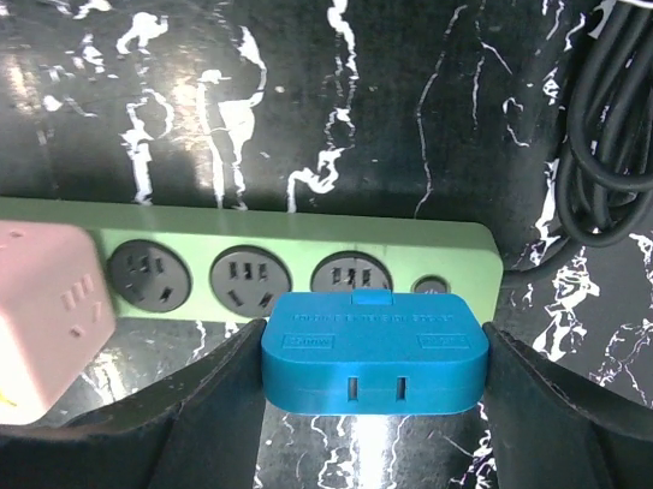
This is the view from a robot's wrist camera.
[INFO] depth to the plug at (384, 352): 12.4 cm
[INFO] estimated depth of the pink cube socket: 16.8 cm
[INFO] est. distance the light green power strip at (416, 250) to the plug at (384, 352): 8.5 cm
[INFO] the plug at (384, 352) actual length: 6.0 cm
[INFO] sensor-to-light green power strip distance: 20.1 cm
